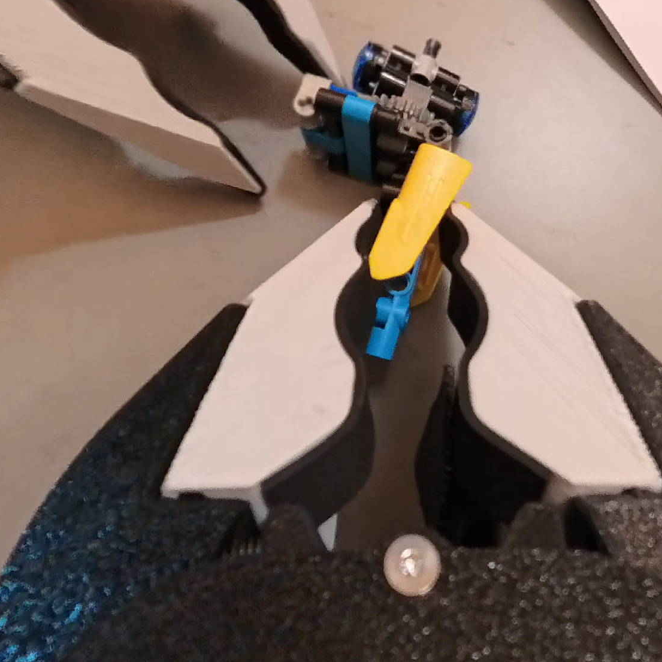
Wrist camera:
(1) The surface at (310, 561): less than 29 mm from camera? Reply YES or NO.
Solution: NO
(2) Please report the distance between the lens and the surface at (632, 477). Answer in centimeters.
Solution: The surface at (632, 477) sits about 6 cm away.
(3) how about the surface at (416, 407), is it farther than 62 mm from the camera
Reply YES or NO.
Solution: YES
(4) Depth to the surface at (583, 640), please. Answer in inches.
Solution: Approximately 2 in.
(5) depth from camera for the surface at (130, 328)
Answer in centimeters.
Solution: It's 17 cm away.
